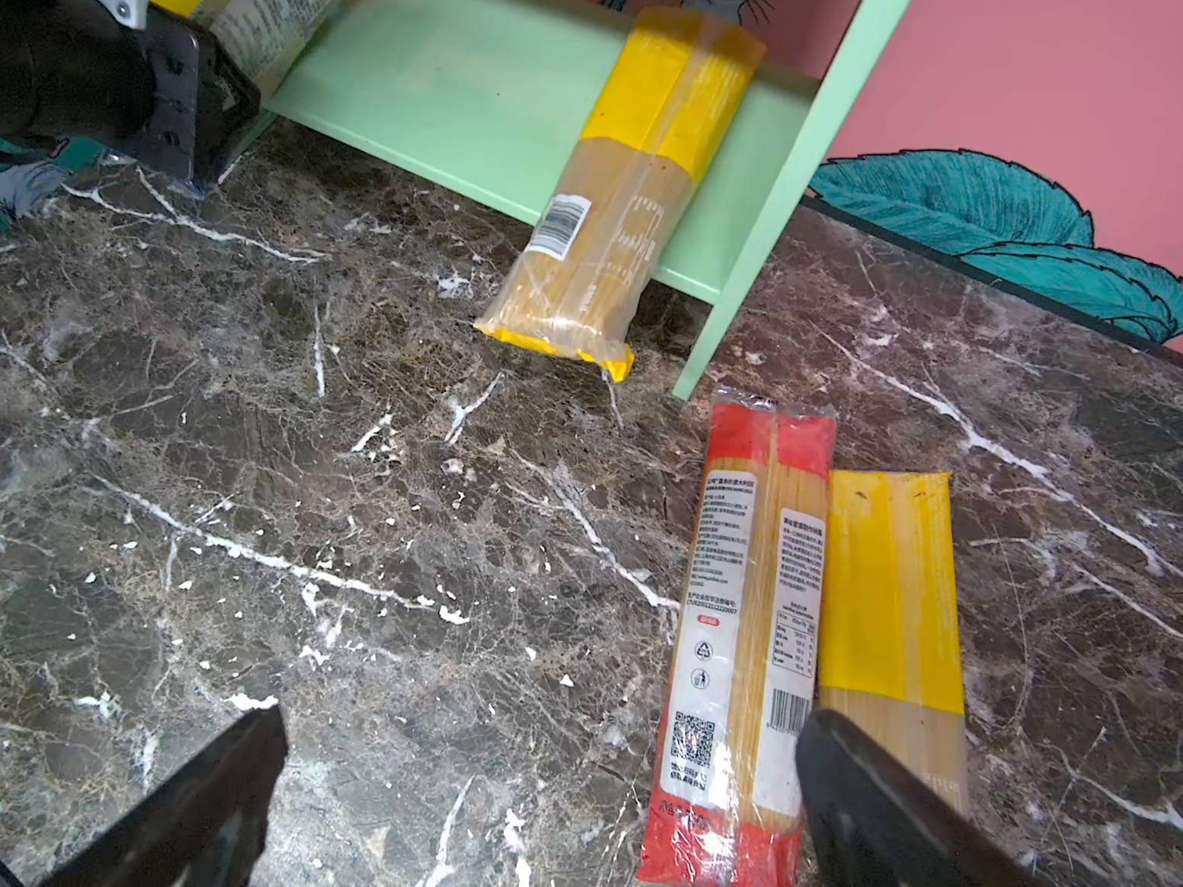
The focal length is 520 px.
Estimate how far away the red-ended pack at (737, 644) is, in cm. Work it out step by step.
True span ≈ 8.1 cm
Opposite edges: (677, 635), (814, 656)
Span in pixels = sqrt((814 - 677)^2 + (656 - 635)^2) = 139 px
Distance = focal length * true span / span in pixels = 520 * 8.1 / 139 = 30.3 cm
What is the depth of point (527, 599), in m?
0.35
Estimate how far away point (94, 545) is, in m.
0.37
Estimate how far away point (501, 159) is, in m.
0.33
